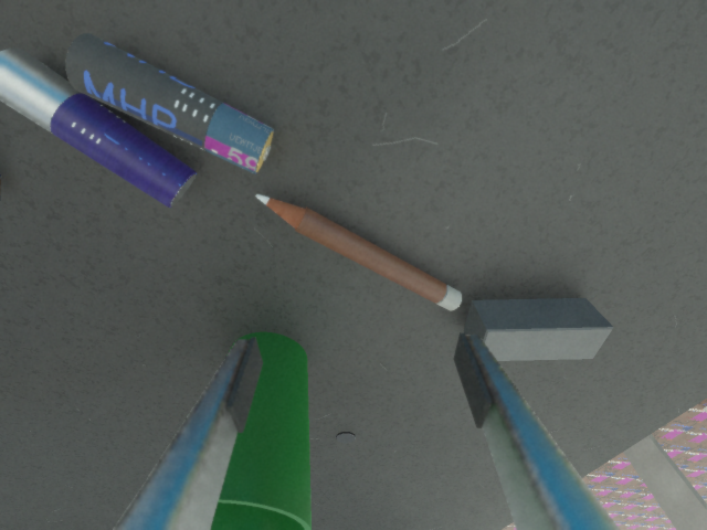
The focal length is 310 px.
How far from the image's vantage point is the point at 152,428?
28.5cm

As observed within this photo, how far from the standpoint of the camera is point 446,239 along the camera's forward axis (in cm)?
17.6

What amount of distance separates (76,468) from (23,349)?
0.647 ft

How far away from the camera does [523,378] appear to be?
252 millimetres

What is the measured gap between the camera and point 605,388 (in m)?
0.262

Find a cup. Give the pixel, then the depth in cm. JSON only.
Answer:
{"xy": [271, 447], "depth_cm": 15.0}

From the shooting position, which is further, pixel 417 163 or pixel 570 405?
pixel 570 405

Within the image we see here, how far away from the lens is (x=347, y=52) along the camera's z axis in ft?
0.410

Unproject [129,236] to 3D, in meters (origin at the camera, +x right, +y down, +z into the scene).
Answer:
(-0.123, -0.016, 0.171)

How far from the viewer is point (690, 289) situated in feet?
0.660

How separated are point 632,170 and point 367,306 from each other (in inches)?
6.22

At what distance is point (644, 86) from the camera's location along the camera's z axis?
0.134 meters

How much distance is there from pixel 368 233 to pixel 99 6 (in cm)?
14.1

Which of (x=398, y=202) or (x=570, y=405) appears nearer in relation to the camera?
(x=398, y=202)

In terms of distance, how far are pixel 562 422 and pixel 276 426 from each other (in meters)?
0.280

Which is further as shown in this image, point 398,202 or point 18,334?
point 18,334

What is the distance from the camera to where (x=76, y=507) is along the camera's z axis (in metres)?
0.388

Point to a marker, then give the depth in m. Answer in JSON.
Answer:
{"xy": [365, 253], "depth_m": 0.165}

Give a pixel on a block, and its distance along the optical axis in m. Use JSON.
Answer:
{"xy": [538, 328], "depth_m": 0.180}

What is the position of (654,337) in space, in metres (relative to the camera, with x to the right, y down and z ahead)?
(0.220, 0.053, 0.227)

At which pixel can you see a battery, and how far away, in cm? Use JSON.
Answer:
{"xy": [166, 103], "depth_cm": 11.6}
